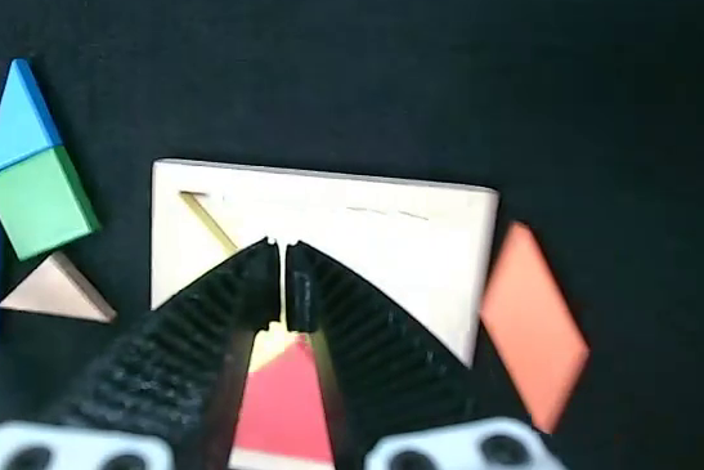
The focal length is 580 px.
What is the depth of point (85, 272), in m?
0.235
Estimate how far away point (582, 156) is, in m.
0.195
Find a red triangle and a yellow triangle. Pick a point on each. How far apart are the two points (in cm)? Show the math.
Red triangle: pixel (281, 411), depth ≈ 23.0 cm
Yellow triangle: pixel (55, 290), depth ≈ 23.0 cm
Difference across the image ≈ 10.0 cm
Depth difference = 23.0 - 23.0 = 0.0 cm
Total distance = √(difference across the image² + depth difference²) = √(10.0² + 0.0²) = 10.0 cm
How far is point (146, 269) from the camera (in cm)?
23.1
